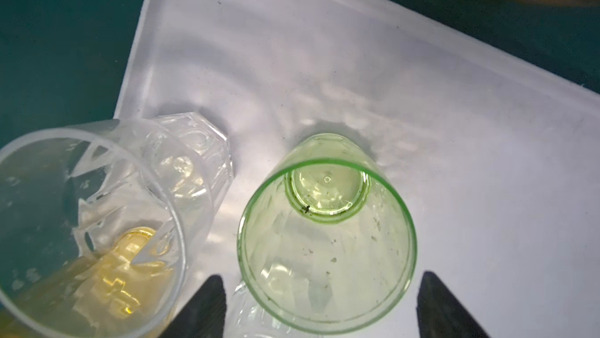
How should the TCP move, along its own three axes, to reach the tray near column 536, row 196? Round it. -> 0.14 metres to the right / 0.04 metres down / 0.10 metres forward.
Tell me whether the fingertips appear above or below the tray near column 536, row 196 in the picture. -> Below.
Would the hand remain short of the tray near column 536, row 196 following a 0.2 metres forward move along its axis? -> No.
